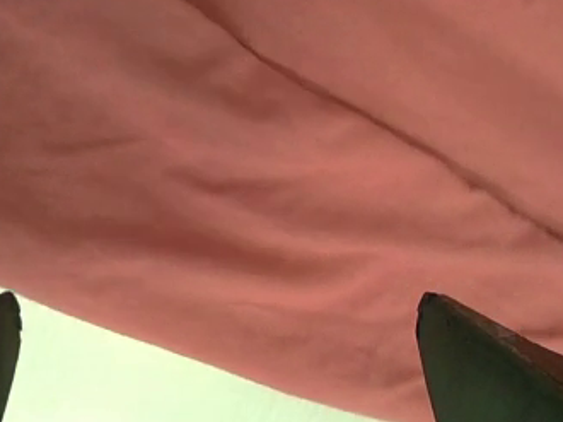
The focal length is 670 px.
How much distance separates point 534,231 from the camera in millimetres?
263

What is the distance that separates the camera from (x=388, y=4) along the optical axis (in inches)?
8.51

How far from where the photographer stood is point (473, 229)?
0.257m

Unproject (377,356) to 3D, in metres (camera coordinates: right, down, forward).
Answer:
(0.037, 0.057, 0.266)

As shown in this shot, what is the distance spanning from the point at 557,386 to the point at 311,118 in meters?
0.144

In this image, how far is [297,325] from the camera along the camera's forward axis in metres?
0.253

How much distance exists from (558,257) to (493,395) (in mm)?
175

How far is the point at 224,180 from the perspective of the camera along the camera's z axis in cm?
22.4

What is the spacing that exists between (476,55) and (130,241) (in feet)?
0.436

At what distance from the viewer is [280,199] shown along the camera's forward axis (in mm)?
233

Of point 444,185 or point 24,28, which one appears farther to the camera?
point 444,185

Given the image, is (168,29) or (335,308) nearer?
(168,29)

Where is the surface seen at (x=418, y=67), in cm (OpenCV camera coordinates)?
(4.5, -4.8, 23.0)

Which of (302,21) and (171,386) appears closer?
(302,21)

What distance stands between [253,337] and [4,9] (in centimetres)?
14.1

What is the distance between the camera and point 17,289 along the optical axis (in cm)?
21.5

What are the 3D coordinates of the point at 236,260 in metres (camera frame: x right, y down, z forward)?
(-0.017, 0.018, 0.237)

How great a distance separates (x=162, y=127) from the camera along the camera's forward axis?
8.24 inches

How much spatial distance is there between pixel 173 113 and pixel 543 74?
0.435 ft

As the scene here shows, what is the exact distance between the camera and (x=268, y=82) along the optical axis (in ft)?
0.705

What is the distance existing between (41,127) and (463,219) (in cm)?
15.4
